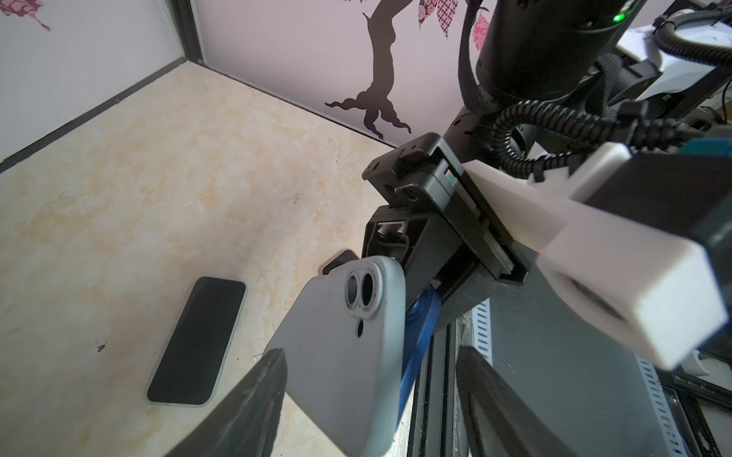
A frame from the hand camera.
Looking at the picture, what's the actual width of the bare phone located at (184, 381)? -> Approx. 2.9 inches
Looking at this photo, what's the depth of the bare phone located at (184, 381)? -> Approx. 12.4 inches
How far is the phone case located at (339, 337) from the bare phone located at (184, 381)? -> Approx. 12.3 inches
